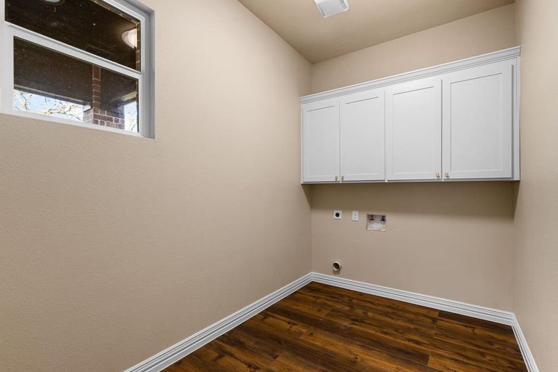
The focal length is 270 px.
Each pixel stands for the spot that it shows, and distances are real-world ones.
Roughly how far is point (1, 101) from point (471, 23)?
376 centimetres

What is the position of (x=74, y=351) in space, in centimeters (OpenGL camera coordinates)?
(-111, -90, -146)

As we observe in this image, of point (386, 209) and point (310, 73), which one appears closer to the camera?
point (386, 209)

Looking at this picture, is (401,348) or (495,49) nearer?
(401,348)

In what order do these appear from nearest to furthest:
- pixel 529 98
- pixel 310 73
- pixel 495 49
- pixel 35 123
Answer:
pixel 35 123, pixel 529 98, pixel 495 49, pixel 310 73

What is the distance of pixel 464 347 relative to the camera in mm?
2074

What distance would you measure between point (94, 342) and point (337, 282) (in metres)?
2.63

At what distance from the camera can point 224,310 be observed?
236 cm

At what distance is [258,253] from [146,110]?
167cm

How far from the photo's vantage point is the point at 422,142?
2.65 meters

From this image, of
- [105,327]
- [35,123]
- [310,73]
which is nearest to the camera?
[35,123]

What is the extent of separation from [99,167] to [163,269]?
31.7 inches

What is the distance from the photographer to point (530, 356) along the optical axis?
1.81 metres

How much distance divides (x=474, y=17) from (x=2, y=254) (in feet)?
13.3

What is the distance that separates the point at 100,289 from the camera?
156cm

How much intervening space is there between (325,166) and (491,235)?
5.87 feet

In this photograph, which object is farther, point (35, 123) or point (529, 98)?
point (529, 98)

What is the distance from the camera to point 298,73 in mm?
3451

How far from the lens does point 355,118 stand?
9.91 ft

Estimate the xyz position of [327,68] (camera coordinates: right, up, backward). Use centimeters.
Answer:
(66, 159, -360)

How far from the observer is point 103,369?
1.57 meters

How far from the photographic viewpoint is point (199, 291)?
2.14 metres

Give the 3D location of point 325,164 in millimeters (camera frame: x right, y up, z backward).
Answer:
(564, 259, -3249)
